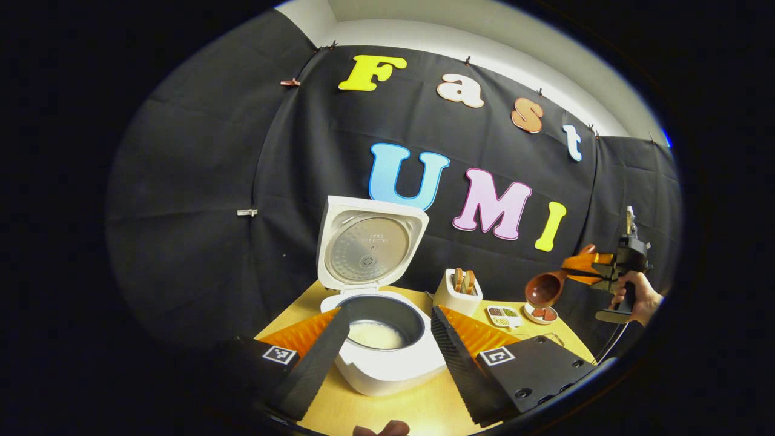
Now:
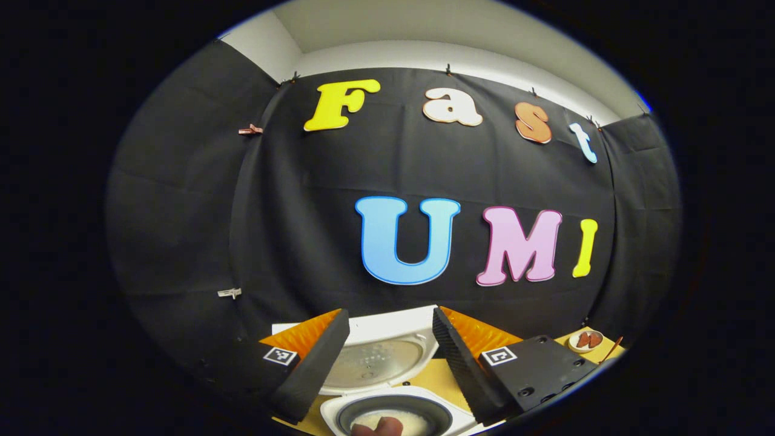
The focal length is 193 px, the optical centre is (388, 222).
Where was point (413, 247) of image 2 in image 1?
[409, 185]
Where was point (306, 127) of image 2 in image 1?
[340, 86]
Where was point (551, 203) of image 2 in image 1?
[525, 179]
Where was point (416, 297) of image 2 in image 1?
hidden
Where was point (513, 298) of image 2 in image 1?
[480, 247]
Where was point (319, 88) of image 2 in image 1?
[355, 58]
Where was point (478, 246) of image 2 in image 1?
[458, 195]
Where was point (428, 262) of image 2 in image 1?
[418, 198]
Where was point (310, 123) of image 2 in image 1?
[344, 84]
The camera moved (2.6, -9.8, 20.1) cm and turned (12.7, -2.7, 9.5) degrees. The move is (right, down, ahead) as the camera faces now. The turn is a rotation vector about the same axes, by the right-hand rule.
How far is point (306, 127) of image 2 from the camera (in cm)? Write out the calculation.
In image 1: (340, 86)
Lens distortion: too large to triangulate
Depth ≈ 61.7 cm
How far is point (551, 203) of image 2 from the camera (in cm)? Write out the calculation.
In image 1: (525, 179)
Lens distortion: too large to triangulate
Depth ≈ 55.3 cm
